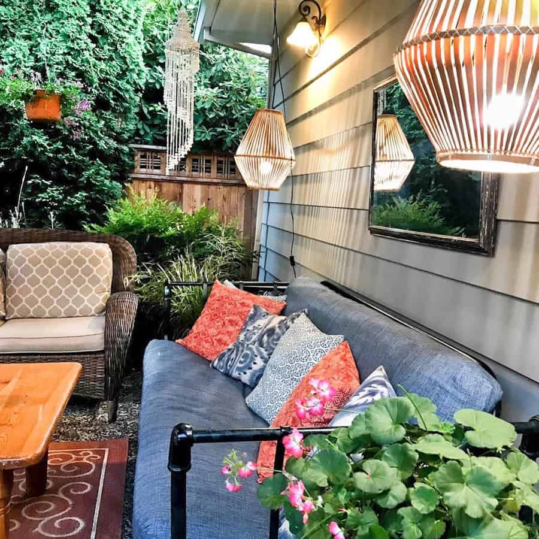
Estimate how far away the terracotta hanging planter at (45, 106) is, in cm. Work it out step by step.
Edge pixels: (24, 106), (61, 106)
Real size ≈ 30.6 cm
Size in the image = 61 - 24 = 37 px
Focal length ≈ 550 px
Distance from the camera = focal length * real size / size in the image = 550 * 30.6 / 37 = 454.9 cm
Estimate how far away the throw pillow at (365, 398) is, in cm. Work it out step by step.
Edge pixels: (328, 425), (392, 386)
Real size ≈ 18.6 cm
Size in the image = sqrt((392 - 328)^2 + (425 - 386)^2) = 75 px
Distance from the camera = focal length * real size / size in the image = 550 * 18.6 / 75 = 136.4 cm
